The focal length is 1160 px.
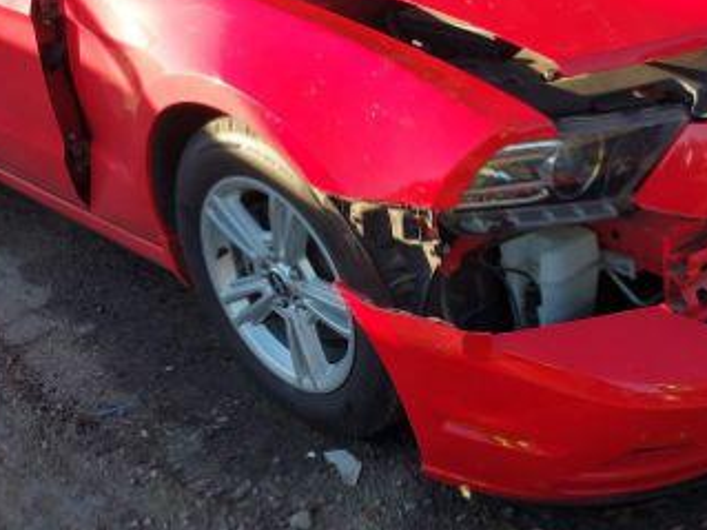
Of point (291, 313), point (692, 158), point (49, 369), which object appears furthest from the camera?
point (49, 369)

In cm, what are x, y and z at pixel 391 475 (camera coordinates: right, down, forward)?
(9, 48, 267)

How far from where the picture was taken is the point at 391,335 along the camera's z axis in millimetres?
2191

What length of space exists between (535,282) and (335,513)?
748mm

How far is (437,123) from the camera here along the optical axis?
204 centimetres

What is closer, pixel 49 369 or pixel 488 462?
pixel 488 462

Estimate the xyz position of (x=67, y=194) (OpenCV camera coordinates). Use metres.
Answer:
(-0.81, -0.20, 3.32)

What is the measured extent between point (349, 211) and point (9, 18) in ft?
4.28

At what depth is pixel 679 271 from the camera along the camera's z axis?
2072 mm

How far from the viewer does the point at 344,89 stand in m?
2.18

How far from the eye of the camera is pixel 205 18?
8.18 feet

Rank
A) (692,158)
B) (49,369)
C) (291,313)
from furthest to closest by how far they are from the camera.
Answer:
(49,369), (291,313), (692,158)

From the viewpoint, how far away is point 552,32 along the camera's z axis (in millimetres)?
2031

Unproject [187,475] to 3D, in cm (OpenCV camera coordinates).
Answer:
(-39, 49, 277)

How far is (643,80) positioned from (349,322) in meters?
0.83

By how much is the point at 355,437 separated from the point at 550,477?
24.1 inches

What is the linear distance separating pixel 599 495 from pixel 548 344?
13.8 inches

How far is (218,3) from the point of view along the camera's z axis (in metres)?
2.49

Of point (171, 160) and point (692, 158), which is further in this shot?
point (171, 160)

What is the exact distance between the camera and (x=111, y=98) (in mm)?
2845

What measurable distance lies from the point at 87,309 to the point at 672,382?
2.04m

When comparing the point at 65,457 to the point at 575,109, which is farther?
the point at 65,457

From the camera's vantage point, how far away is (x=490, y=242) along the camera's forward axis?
7.05 ft
